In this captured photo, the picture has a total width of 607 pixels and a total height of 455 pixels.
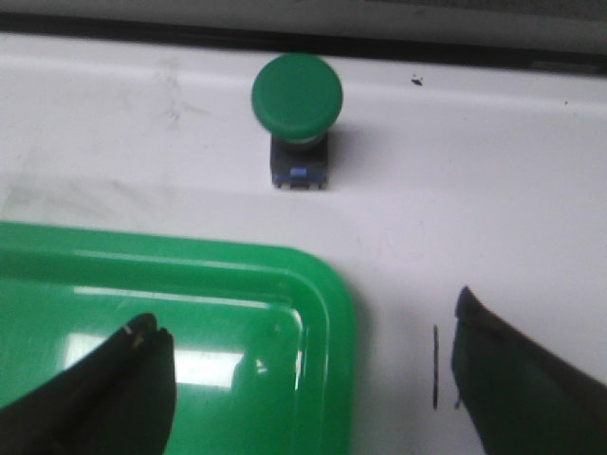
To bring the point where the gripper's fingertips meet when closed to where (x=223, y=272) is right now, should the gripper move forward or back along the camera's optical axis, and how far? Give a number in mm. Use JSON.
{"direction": "forward", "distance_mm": 104}

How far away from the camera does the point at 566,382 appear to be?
0.255ft

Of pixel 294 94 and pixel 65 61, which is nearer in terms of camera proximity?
pixel 294 94

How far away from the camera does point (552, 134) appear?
268 millimetres

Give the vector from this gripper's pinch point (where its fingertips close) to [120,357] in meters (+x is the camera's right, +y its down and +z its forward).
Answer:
(-0.037, -0.005, -0.027)

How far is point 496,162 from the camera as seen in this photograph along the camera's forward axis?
10.38 inches

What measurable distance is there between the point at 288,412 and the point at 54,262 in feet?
0.440

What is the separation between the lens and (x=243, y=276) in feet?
0.729

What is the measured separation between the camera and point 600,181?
0.260 metres

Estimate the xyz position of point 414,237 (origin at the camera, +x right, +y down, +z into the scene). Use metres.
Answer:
(0.061, 0.011, 0.252)

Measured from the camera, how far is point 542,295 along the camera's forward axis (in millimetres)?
243

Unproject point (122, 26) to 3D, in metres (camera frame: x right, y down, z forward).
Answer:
(-0.109, -0.117, 0.288)

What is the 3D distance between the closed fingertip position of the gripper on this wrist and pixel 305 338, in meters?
0.122

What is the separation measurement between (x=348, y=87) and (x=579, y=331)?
0.590 feet

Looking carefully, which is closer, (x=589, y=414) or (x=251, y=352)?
(x=589, y=414)

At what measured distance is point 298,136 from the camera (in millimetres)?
193

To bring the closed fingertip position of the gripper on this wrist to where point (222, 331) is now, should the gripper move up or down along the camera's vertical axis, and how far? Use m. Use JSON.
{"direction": "down", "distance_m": 0.027}

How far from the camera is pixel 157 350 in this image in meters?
0.106

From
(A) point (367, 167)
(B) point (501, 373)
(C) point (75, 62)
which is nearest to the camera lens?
(B) point (501, 373)

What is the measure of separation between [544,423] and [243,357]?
0.178 m

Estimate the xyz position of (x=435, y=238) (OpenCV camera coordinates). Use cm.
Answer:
(7.3, 1.2, 25.2)

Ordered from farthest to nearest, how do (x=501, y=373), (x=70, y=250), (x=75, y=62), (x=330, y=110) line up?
(x=75, y=62)
(x=70, y=250)
(x=330, y=110)
(x=501, y=373)

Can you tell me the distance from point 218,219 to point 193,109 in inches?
2.77

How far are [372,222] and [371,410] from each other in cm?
9.5

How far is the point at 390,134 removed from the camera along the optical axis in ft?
0.882

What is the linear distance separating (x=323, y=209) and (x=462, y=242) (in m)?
0.076

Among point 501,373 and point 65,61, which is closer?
point 501,373
